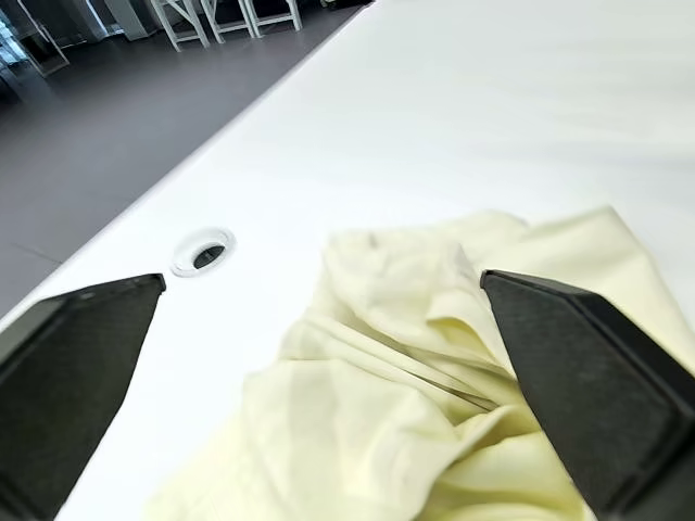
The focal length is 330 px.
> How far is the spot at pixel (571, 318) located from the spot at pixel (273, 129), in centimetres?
The actual distance between the spot at pixel (571, 318) and the spot at pixel (273, 129) is close to 42.0 centimeters.
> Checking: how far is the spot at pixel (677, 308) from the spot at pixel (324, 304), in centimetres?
The spot at pixel (677, 308) and the spot at pixel (324, 304) sit about 19.7 centimeters from each other.
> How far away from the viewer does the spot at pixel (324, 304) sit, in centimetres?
The distance between the lens and the spot at pixel (324, 304) is 22.5 centimeters.
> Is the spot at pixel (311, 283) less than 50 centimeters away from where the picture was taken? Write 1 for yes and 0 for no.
1
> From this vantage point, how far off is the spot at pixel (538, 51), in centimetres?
The depth of the spot at pixel (538, 51) is 39.6 centimeters.
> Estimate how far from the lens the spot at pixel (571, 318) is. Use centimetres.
The distance between the lens and the spot at pixel (571, 318) is 6.3 centimeters.
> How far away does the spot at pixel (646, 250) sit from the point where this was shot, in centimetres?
The depth at the spot at pixel (646, 250) is 19.9 centimeters.
